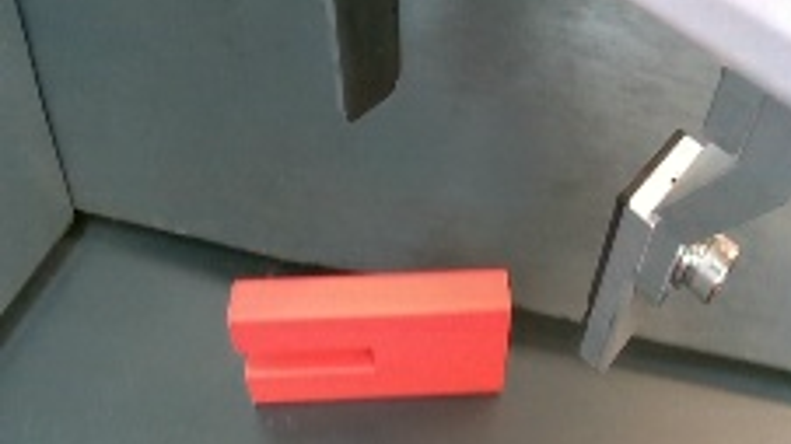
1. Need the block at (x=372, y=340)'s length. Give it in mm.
Approximately 99 mm
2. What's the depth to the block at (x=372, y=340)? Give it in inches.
Approximately 7.9 in
